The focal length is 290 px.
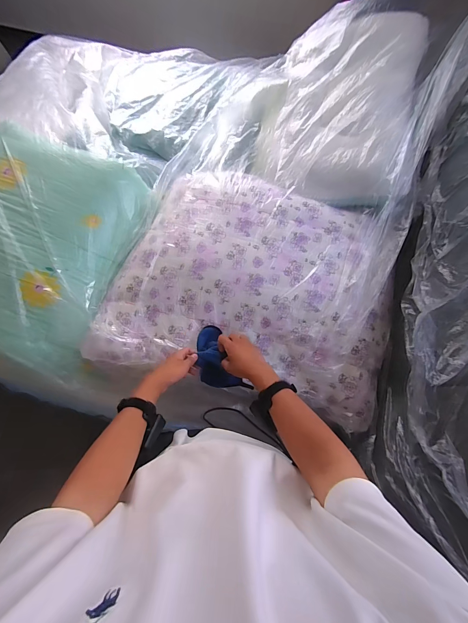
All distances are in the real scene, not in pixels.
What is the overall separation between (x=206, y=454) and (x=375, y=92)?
1.101m

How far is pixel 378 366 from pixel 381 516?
1.873ft

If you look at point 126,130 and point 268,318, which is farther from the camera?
point 126,130

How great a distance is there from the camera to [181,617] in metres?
0.194

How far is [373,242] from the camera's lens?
79.5 centimetres

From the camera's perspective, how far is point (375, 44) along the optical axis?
945 millimetres

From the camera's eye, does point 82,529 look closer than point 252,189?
Yes

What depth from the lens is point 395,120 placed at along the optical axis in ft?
2.727

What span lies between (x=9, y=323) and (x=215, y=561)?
82.1 cm

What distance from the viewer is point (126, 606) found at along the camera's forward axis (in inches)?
8.11

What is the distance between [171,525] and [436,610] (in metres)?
0.231

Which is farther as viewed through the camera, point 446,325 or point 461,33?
point 461,33

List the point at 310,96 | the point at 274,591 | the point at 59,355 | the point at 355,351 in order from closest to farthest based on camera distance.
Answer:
the point at 274,591 → the point at 355,351 → the point at 59,355 → the point at 310,96

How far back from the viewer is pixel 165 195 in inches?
36.62

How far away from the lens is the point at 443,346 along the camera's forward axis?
588 millimetres

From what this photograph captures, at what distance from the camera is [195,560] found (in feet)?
0.793

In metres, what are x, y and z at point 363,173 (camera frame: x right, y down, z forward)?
(0.370, -0.395, 0.825)

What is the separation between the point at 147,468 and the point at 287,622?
342mm

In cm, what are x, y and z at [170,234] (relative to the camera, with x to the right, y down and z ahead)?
(-18.2, -22.1, 82.5)

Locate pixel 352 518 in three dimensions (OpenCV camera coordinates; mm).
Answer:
(122, 214, 296)

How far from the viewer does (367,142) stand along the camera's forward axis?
32.69 inches

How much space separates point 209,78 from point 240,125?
2.040 ft

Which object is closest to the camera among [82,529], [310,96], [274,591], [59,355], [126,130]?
[274,591]
